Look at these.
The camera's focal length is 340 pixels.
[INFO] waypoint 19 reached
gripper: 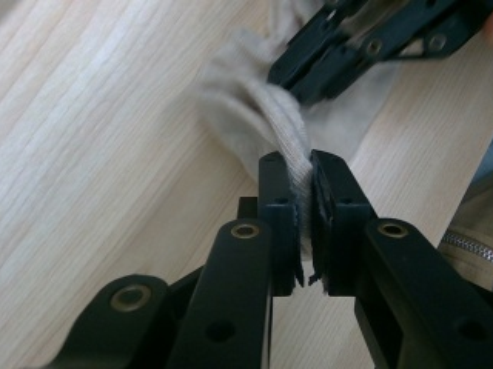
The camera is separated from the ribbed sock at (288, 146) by 0.105m.
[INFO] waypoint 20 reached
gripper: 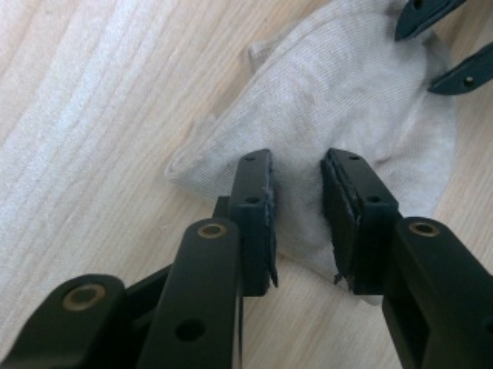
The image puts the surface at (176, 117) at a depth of 0.119m.
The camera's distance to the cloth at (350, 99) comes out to 0.100m.
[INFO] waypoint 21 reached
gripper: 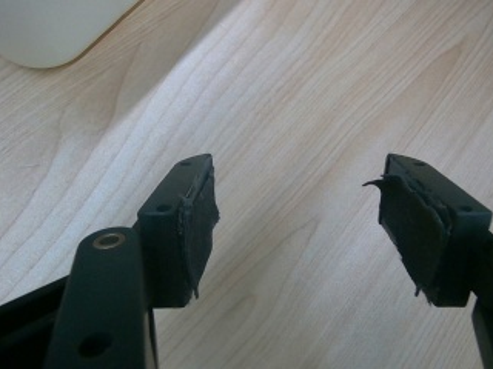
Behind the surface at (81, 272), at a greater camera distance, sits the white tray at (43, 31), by 0.094m.
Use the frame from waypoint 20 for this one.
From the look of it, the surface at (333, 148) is 0.094m from the camera.
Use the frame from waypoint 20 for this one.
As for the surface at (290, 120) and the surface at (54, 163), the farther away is the surface at (54, 163).
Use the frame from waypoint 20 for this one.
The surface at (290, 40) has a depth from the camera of 0.092m.
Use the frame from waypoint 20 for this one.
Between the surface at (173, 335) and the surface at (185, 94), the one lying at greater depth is the surface at (185, 94).
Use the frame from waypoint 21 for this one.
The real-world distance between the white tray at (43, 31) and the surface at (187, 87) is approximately 0.068m.
